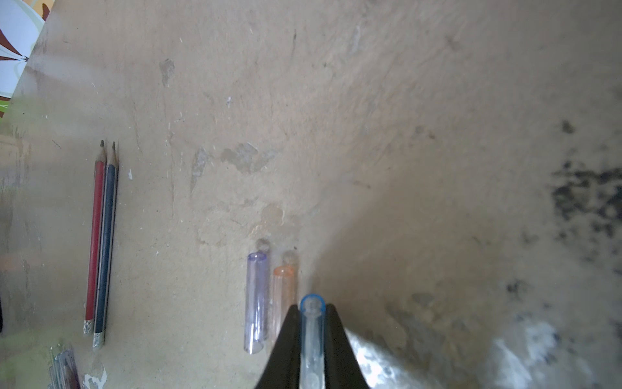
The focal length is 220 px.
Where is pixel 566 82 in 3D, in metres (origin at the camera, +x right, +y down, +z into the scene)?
(0.075, -0.031, 0.064)

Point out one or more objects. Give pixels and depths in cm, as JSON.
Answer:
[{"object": "purple cover", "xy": [256, 303], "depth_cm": 12.1}, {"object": "orange cover", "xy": [284, 293], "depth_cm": 10.9}, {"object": "blue-rimmed cover", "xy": [313, 337], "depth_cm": 9.9}]

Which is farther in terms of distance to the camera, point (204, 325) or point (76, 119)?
point (76, 119)

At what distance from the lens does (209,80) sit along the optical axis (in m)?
0.133

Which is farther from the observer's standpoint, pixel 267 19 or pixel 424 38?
pixel 267 19

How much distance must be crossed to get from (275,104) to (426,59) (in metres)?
0.068

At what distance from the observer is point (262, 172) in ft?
0.381

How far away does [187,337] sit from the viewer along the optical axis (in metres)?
0.151

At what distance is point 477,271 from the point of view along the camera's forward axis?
7.5 centimetres

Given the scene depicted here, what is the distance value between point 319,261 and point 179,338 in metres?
0.130

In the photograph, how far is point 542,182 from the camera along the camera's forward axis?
67mm

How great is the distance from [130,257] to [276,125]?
0.571ft

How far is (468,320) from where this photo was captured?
0.077 metres

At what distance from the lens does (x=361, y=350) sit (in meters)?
0.095

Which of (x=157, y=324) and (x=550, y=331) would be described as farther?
(x=157, y=324)

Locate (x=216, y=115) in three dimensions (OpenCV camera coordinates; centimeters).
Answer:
(-5.6, -4.4, 13.1)

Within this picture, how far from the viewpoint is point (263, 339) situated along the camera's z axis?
0.119 m

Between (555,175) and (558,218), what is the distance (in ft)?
0.040
